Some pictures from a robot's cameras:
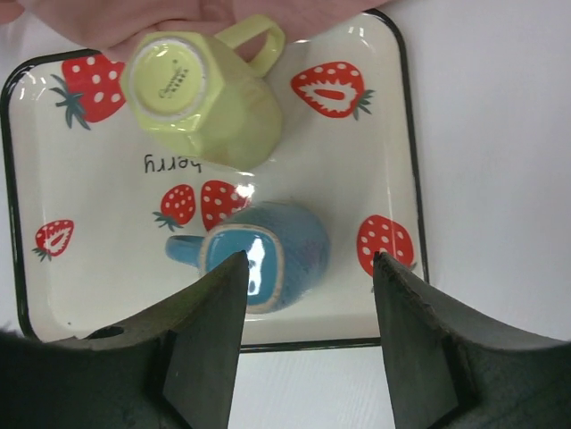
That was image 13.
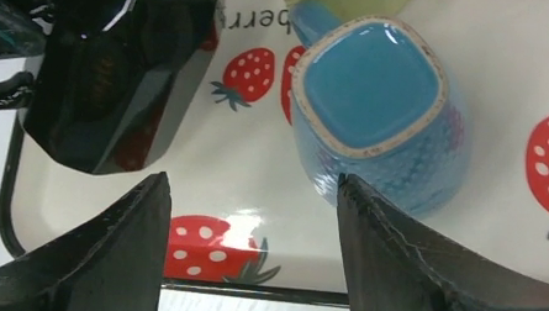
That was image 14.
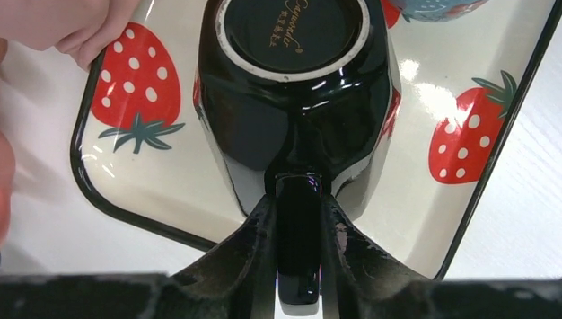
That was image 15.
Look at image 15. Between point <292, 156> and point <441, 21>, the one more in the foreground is point <292, 156>.
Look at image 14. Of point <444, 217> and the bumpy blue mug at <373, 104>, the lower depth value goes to the bumpy blue mug at <373, 104>.
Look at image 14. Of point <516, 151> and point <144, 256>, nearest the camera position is point <144, 256>.
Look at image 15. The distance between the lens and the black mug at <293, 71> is 4.3 in.
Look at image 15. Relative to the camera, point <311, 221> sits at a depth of 5.0 in.
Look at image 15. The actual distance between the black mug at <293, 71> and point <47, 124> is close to 9.6 in.
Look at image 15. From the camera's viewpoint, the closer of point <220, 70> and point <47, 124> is point <220, 70>.
